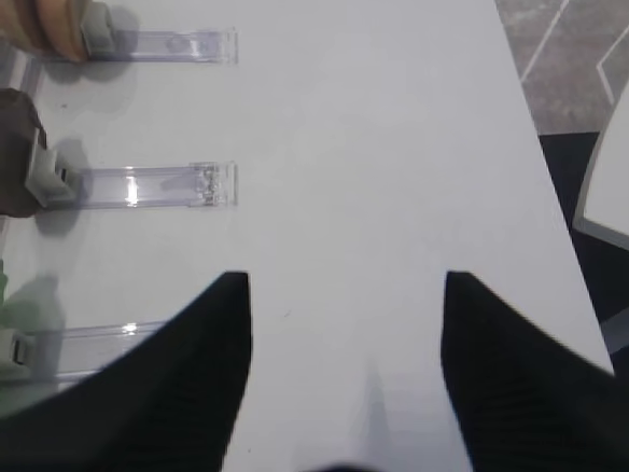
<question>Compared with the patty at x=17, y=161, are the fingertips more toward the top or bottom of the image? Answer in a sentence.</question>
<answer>The fingertips are closer to the bottom edge than the patty at x=17, y=161.</answer>
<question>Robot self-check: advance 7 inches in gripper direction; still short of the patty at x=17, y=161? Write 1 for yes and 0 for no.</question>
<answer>1</answer>
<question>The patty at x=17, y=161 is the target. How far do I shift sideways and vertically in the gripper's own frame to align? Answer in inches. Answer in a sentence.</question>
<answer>Move the gripper 8.6 inches left and 1.6 inches down.</answer>
